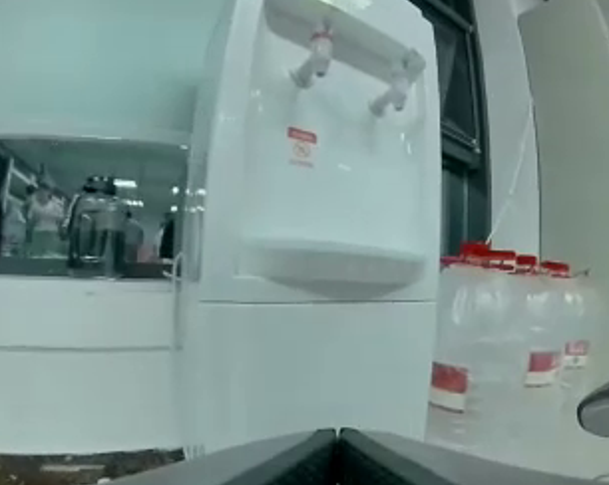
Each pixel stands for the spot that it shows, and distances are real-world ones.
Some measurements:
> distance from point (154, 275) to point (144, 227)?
Roughly 20.3 centimetres
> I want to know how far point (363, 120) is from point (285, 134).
Roughly 11.4 centimetres
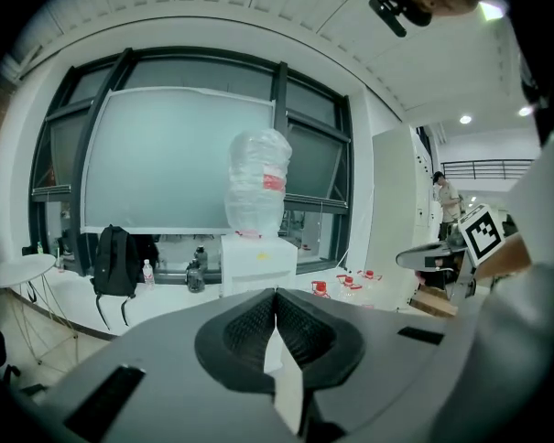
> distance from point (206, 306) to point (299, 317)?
Roughly 5.8 centimetres
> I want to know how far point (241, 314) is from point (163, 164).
Roughly 119.4 centimetres
